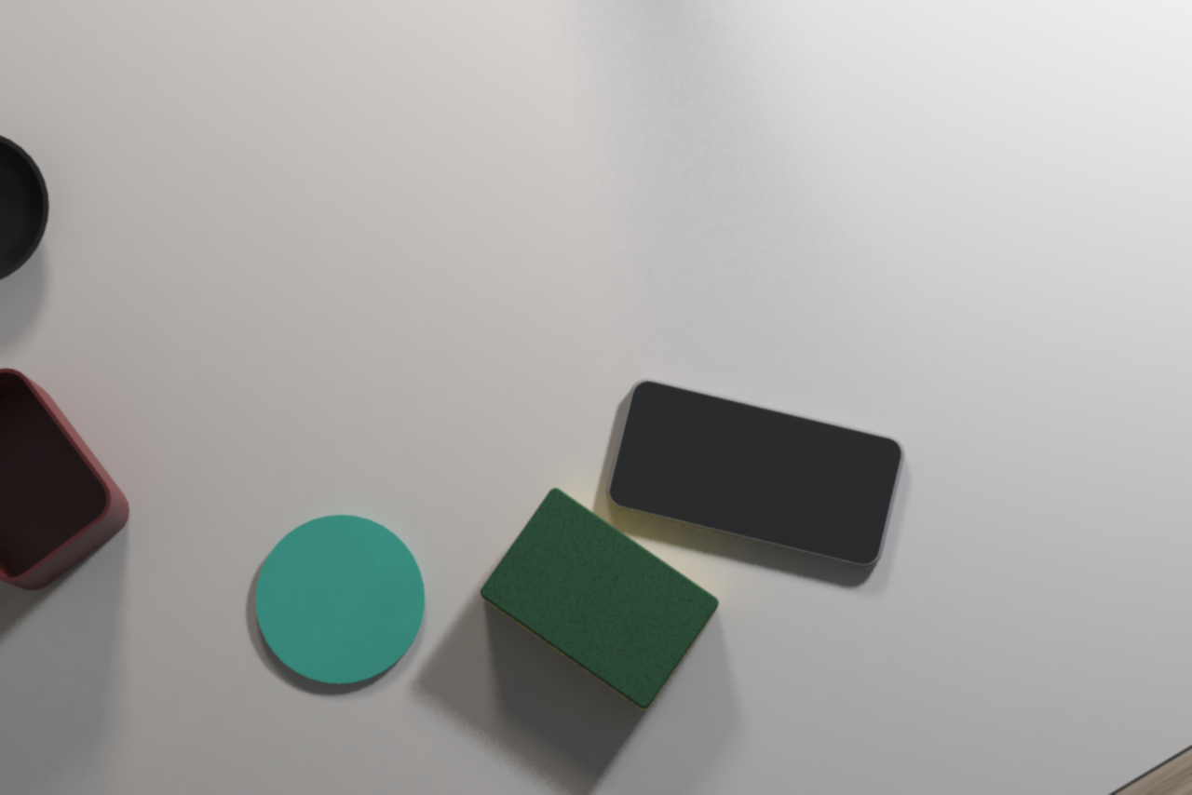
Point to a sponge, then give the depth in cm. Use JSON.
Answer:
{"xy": [599, 599], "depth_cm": 159.7}

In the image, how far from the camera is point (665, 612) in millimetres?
1596

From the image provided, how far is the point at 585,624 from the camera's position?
1596mm

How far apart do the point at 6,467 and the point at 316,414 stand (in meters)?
0.17

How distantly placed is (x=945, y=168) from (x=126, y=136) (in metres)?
0.45

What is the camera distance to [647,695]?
1.59 m

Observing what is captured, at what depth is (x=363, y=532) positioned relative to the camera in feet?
5.35

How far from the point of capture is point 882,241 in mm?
1654

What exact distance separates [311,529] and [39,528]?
145mm

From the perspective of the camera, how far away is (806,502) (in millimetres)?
1626

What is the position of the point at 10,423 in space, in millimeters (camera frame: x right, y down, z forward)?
(-314, 14, 1643)

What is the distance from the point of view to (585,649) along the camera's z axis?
1594mm

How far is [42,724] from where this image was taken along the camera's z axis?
162.3 centimetres

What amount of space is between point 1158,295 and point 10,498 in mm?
624

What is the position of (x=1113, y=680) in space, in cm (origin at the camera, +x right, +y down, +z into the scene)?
(27.3, 15.0, 161.9)
